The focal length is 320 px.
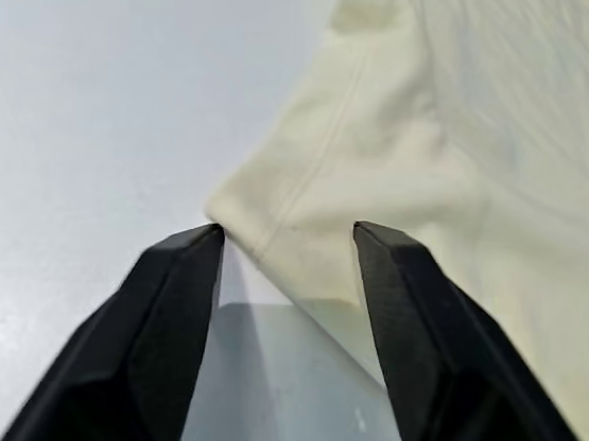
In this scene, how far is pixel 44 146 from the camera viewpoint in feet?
0.323

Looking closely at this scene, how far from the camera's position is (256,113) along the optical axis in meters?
0.124

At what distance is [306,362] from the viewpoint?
0.320ft

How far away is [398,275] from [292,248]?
0.044 m

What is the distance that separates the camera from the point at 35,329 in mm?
83

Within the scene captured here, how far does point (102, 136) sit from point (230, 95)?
0.046m

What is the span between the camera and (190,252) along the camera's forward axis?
75mm

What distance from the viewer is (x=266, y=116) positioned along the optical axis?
0.411 ft

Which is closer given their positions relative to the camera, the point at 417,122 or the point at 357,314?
the point at 357,314

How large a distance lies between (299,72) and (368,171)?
55 mm

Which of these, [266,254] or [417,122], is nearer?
[266,254]

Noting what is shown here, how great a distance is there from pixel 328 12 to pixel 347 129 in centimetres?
7.6

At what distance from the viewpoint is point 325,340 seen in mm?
101

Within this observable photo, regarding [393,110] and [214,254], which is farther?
[393,110]

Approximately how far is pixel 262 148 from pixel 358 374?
0.084m

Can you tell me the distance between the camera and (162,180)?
0.339 ft

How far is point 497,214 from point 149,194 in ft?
0.458

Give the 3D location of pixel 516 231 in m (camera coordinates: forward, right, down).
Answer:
(0.139, 0.100, 0.005)

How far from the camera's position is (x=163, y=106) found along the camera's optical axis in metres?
0.113

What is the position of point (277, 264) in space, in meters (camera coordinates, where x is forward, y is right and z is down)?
(0.102, -0.005, 0.014)

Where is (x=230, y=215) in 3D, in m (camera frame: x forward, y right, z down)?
(0.104, -0.020, -0.002)
